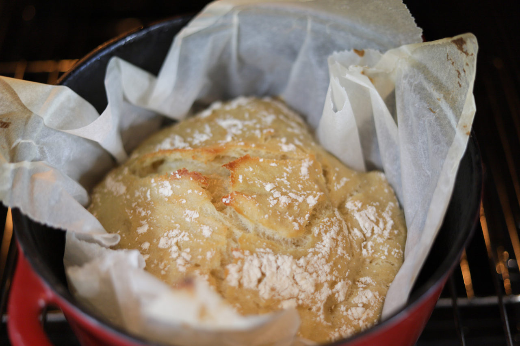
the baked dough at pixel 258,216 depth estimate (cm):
39.8
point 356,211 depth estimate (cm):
42.6
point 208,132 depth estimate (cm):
46.0
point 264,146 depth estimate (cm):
44.1
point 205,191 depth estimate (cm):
41.1
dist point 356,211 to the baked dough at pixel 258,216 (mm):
67
